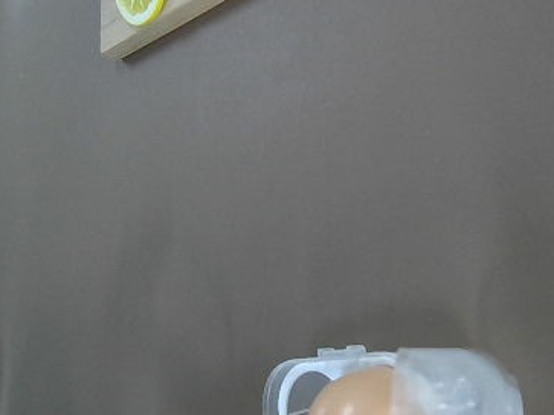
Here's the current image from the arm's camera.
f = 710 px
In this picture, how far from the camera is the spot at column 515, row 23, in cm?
Approximately 29.9 cm.
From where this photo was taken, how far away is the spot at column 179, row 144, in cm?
Approximately 48.3 cm.
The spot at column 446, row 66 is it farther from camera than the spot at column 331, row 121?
No.
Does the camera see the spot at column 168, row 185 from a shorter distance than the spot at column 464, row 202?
No.
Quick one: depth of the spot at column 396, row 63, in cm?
Approximately 34.7 cm.
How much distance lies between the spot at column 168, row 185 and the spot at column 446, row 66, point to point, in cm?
Approximately 22.8 cm.
